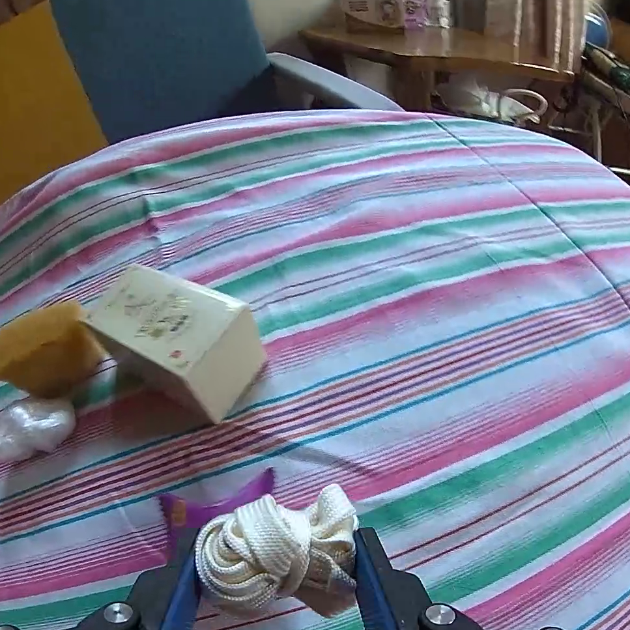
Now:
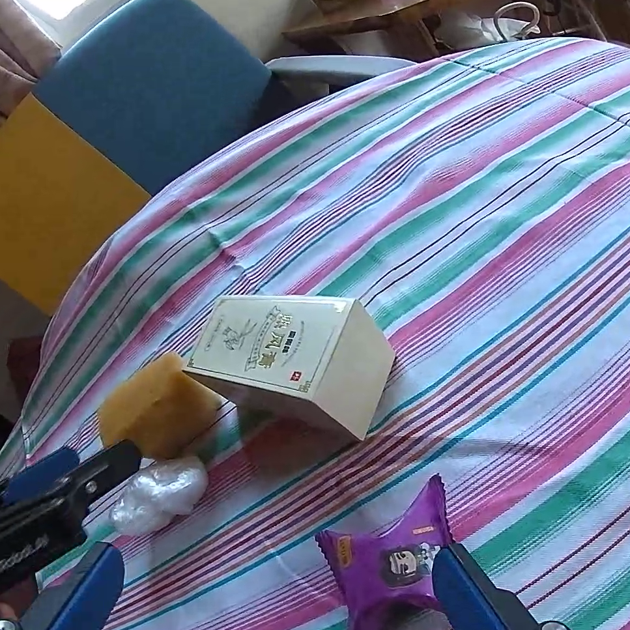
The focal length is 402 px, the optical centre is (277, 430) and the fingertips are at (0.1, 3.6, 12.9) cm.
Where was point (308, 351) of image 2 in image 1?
[193, 336]
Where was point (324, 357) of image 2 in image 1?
[205, 345]
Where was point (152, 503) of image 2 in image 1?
[20, 434]
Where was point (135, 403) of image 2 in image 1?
[30, 340]
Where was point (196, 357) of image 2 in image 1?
[95, 312]
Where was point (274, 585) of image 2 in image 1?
[114, 533]
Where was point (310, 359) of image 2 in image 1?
[193, 344]
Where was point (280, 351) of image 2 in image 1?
[169, 329]
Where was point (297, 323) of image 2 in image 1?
[191, 309]
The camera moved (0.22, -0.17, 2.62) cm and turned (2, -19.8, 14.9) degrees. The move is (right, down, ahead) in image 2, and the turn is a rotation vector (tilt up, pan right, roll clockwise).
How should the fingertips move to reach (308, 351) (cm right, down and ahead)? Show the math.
In image 1: (193, 336)
Lens distortion: small
With the camera's turn undone = (193, 336) rotated by (-2, 19.8, -14.9) degrees = (313, 359)
Parallax in y = 359 - 351 = 8 px, too small to triangulate
Depth ≈ 17.0 cm
Right of the camera = (x - centre x) · depth / focal length = (308 - 277) · 17.0 / 402 = 1.3 cm
Down from the camera = (y - centre y) · depth / focal length = (351 - 430) · 17.0 / 402 = -3.3 cm
Offset = (right, down, depth) - fingertips = (1.3, -3.3, 17.0) - (0.1, 3.6, 12.9) = (1.2, -6.9, 4.1) cm
Between the fingers? no
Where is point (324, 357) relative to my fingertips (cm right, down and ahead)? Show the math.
In image 1: (205, 345)
Lens distortion: small
With the camera's turn undone = (205, 345) rotated by (-2, 19.8, -14.9) degrees = (326, 363)
Parallax in y = 363 - 357 = 6 px, too small to triangulate
Depth ≈ 16.3 cm
Right of the camera = (x - centre x) · depth / focal length = (324 - 277) · 16.3 / 402 = 1.9 cm
Down from the camera = (y - centre y) · depth / focal length = (357 - 430) · 16.3 / 402 = -3.0 cm
Offset = (right, down, depth) - fingertips = (1.9, -3.0, 16.3) - (0.1, 3.6, 12.9) = (1.8, -6.6, 3.4) cm
Between the fingers? no
